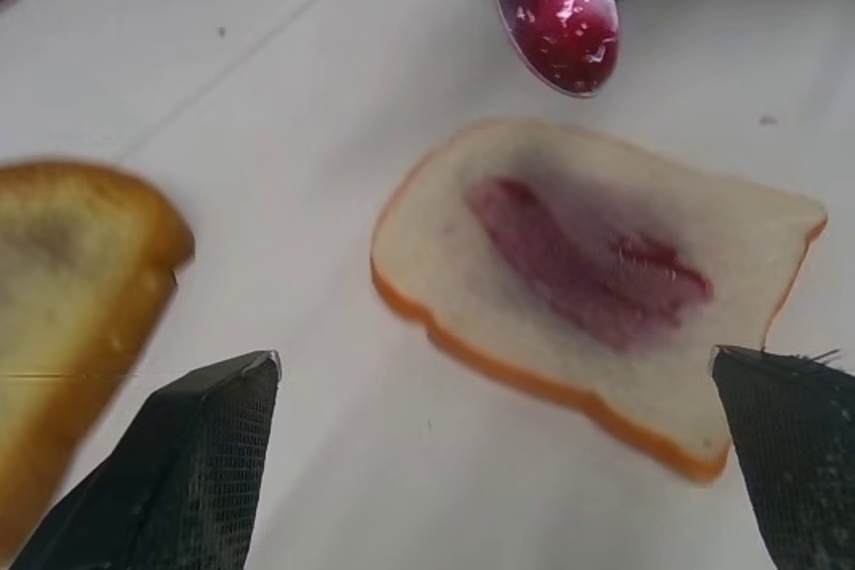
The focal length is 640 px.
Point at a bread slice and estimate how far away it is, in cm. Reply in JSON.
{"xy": [732, 269], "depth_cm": 20.5}
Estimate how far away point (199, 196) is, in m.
0.26
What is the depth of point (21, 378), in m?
0.20
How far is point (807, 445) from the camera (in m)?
0.08
